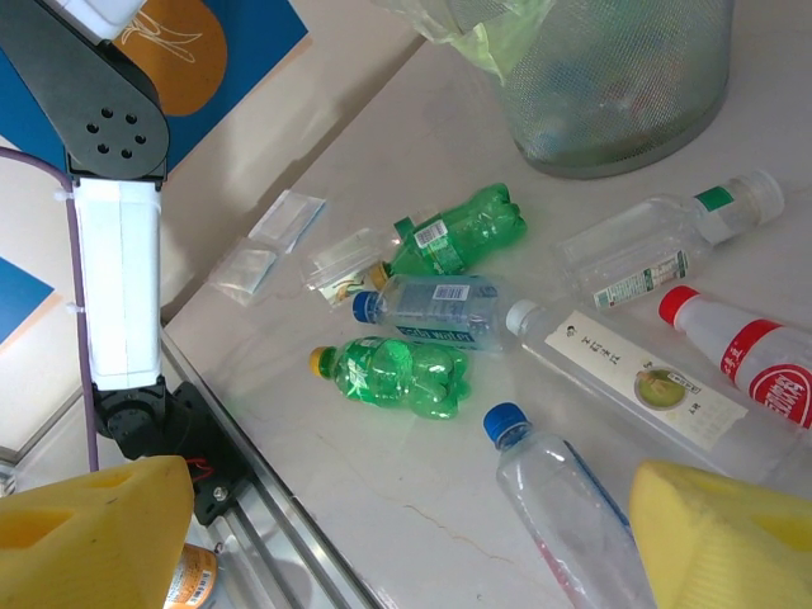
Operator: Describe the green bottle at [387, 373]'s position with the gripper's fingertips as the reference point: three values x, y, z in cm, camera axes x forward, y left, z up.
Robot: (32.0, 1.4, -2.4)
